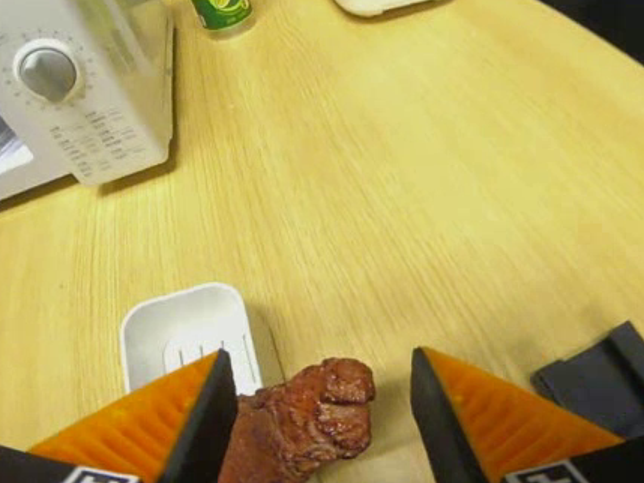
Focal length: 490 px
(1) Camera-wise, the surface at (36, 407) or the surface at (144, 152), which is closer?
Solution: surface at (36, 407)
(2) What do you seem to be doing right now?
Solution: I seem to be reaching for or handling the brown, meat-like item between my fingers.
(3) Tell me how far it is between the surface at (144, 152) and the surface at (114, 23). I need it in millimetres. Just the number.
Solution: 103
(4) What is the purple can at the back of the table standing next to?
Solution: The can is green, not purple; it's near the white appliance.
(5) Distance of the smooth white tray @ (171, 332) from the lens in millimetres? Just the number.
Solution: 240
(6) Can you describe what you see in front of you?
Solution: My two orange-and-black gripper fingers are over a light wood table with a brown, meat-like item, a small white tray, a white appliance with a knob, a green can and a black object.
